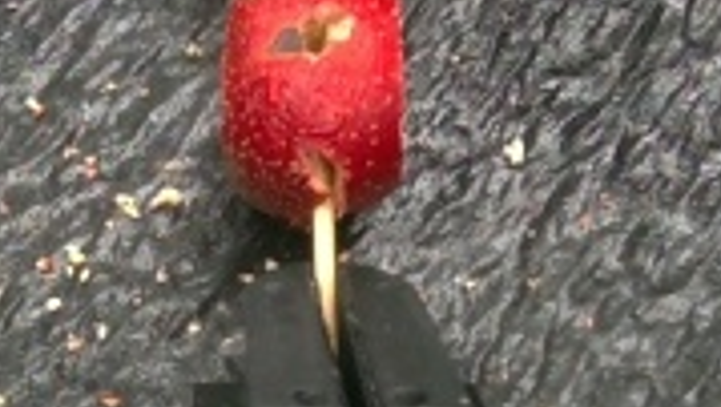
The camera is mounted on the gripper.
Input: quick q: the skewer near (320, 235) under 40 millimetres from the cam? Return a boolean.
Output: false
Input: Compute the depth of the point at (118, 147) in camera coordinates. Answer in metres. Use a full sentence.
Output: Along the camera's viewing axis, the point at (118, 147) is 0.122 metres out.
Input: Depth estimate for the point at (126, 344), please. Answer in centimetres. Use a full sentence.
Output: The point at (126, 344) is at a depth of 10.9 centimetres.
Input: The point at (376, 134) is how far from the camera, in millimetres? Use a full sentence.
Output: The point at (376, 134) is at a depth of 94 millimetres.
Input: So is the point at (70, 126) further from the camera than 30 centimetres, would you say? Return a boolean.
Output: false
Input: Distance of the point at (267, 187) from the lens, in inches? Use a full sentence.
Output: The point at (267, 187) appears at a camera distance of 3.7 inches.
